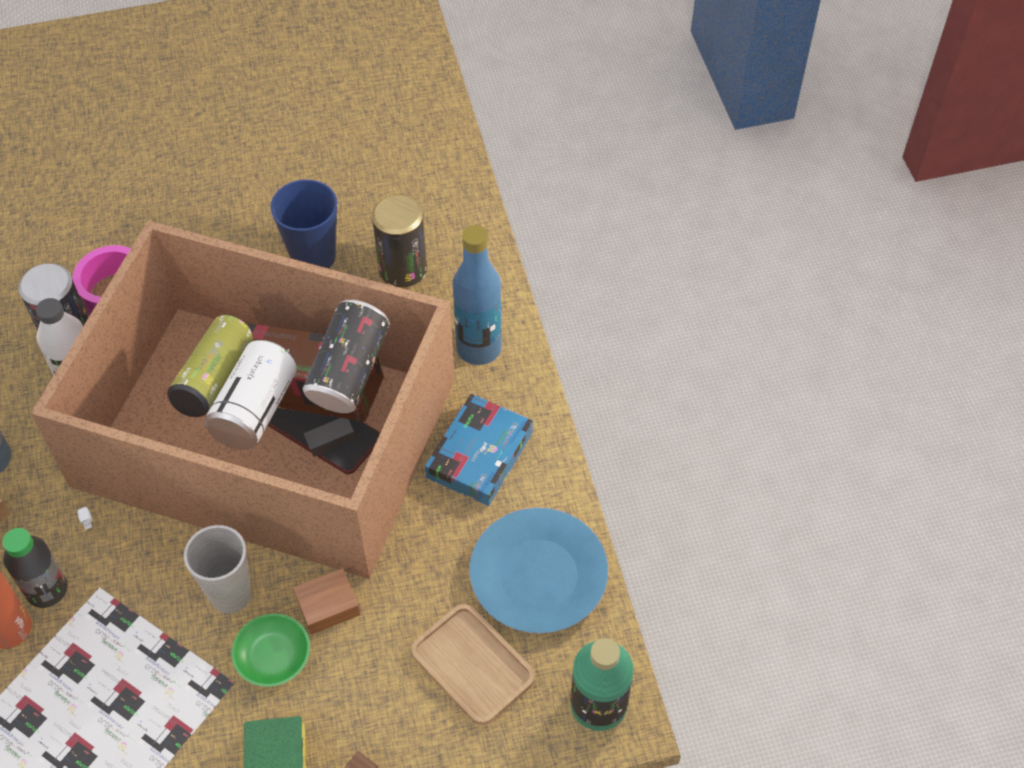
the can at (346,356) observed depth = 1.71 m.
width (the can at (346,356)) = 0.06 m.
length estimate for the can at (346,356) = 0.13 m.
the plate at (538,570) width = 0.16 m.
the plate at (538,570) depth from viewpoint = 1.75 m.
the block at (327,601) - width = 0.06 m.
3D distance between the block at (327,601) and the plate at (538,570) = 0.25 m.
